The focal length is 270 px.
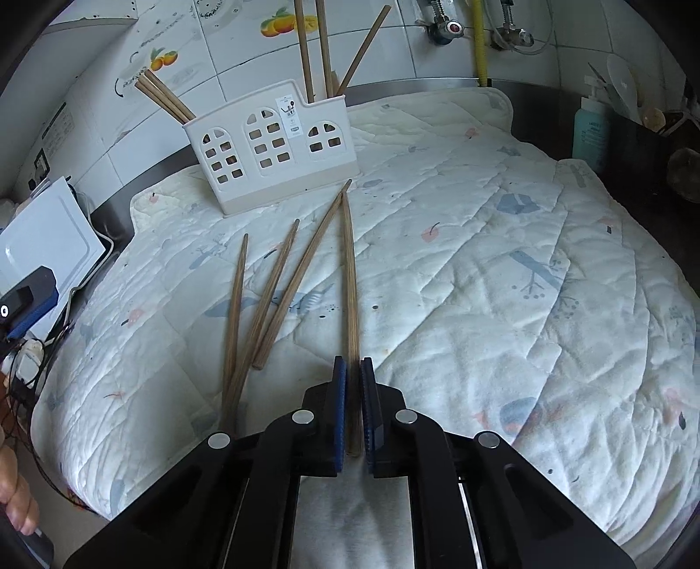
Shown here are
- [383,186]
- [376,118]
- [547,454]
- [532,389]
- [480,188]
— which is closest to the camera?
[547,454]

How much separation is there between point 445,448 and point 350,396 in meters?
0.059

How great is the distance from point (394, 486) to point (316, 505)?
0.033 meters

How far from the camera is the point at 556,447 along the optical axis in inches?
2.93

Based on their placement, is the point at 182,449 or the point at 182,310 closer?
the point at 182,449

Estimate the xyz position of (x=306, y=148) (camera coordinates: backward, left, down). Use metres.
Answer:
(-0.274, 0.049, -0.172)

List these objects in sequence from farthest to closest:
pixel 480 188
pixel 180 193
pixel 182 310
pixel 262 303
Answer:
pixel 180 193
pixel 480 188
pixel 182 310
pixel 262 303

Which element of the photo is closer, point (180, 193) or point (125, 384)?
point (125, 384)

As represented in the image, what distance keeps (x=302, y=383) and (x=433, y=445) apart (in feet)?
0.266

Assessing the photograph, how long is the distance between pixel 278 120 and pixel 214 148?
0.276 feet

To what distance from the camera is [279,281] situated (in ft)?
0.637

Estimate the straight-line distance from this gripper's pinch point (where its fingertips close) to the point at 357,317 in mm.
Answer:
35

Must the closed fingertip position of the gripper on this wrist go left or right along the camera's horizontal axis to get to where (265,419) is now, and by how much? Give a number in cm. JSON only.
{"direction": "left", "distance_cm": 4.3}

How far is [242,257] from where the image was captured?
0.230 metres

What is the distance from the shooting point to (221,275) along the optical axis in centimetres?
22.2

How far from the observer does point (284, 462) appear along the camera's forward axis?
0.197 feet

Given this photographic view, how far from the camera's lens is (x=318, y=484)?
0.093 m

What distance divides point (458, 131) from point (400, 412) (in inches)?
18.10

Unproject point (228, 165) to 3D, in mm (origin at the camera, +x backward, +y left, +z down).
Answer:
(-274, 146, -160)

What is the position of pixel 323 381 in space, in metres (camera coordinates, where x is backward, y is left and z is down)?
(-0.130, 0.013, 0.042)

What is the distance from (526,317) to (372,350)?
8.8 cm

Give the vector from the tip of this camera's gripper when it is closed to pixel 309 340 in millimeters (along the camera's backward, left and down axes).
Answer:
(-20, 23, -12)

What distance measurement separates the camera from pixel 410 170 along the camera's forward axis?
0.297m

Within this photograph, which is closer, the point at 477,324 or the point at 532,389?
the point at 532,389

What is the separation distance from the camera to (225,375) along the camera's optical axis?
0.472 feet

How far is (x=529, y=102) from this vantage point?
1.029 ft

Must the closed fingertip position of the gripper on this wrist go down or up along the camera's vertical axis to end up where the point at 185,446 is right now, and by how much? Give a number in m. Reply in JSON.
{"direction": "down", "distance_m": 0.048}
